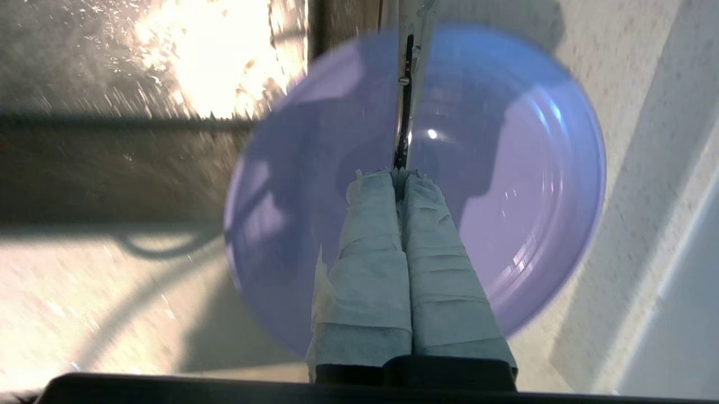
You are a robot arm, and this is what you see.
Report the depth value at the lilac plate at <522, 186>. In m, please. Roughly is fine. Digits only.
0.21

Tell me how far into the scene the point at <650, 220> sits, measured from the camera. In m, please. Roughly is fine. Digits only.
0.22

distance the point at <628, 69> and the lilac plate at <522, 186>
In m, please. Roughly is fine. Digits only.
0.09

